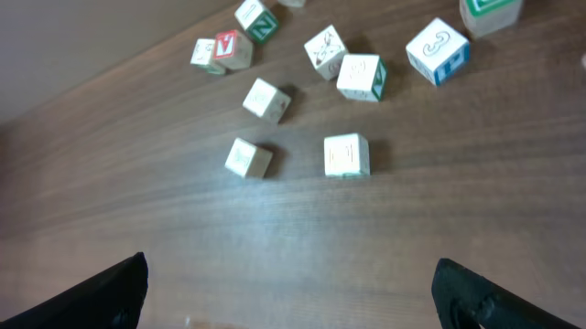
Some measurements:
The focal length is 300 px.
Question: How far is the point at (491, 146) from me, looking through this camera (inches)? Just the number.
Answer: 8.3

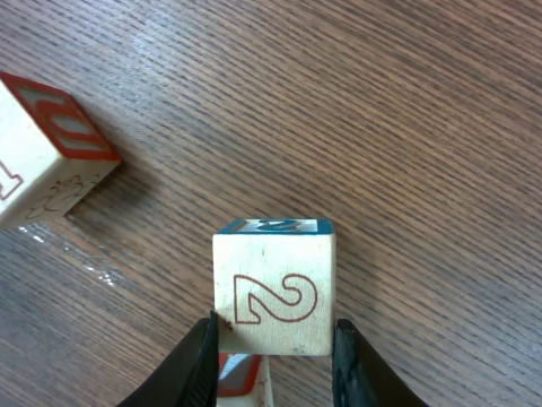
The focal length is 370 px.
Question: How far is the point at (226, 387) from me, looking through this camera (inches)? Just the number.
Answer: 4.0

